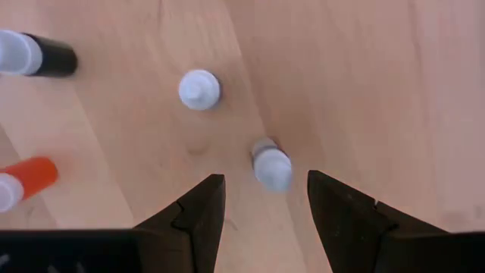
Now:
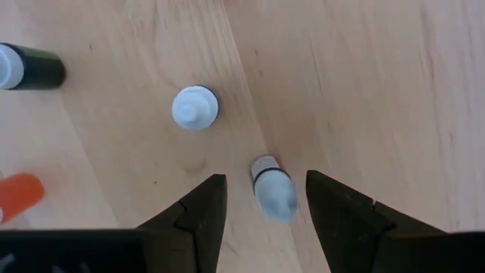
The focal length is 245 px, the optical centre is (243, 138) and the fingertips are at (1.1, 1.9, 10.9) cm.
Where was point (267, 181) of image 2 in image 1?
[265, 157]
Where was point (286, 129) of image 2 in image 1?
[284, 114]
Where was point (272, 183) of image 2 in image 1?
[270, 160]
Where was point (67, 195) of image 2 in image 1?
[80, 177]
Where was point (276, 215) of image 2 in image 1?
[274, 186]
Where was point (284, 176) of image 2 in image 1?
[282, 154]
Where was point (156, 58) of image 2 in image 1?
[162, 46]
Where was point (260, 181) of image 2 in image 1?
[259, 159]
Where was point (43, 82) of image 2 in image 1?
[58, 70]
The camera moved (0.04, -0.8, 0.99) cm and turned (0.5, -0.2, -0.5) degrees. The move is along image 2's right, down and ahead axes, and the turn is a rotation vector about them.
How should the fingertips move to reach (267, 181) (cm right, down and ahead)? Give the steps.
In image 1: (265, 157)
Lens distortion: small
Without the rotation = (265, 157) rotated by (-0.5, 0.2, 0.5) degrees = (266, 159)
Disparity in y = 159 - 181 = -22 px
Pixels from centre = 159 - 138 = 21 px
Depth = (focal length * move down - pixels from centre * move ahead) / disparity = (245 * (-0.8) - 21 * 0.99) / (-22) = (-196 - 20.79) / (-22) = -216.79 / (-22) = 9.9 cm
Right of the camera = (x - centre x) * depth / focal length = (267 - 243) * 9.9 / 245 = 1.0 cm
Down from the camera = (y - centre y) * depth / focal length = (181 - 138) * 9.9 / 245 = 1.7 cm
Offset = (right, down, depth) - fingertips = (1.0, 1.7, 9.9) - (1.1, 1.9, 10.9) = (-0.1, -0.2, -1.0) cm
Between the fingers? yes
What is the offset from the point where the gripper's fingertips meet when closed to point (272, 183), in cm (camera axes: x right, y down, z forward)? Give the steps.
In image 1: (270, 160)
Lens distortion: small
Without the rotation = (270, 160) rotated by (-0.5, 0.2, 0.5) degrees = (271, 162)
Disparity in y = 162 - 183 = -21 px
Pixels from centre = 162 - 138 = 24 px
Depth = (focal length * move down - pixels from centre * move ahead) / disparity = (245 * (-0.8) - 24 * 0.99) / (-21) = (-196 - 23.76) / (-21) = -219.76 / (-21) = 10.5 cm
Right of the camera = (x - centre x) * depth / focal length = (272 - 243) * 10.5 / 245 = 1.2 cm
Down from the camera = (y - centre y) * depth / focal length = (183 - 138) * 10.5 / 245 = 1.9 cm
Offset = (right, down, depth) - fingertips = (1.2, 1.9, 10.5) - (1.1, 1.9, 10.9) = (0.1, 0.0, -0.4) cm
Between the fingers? yes
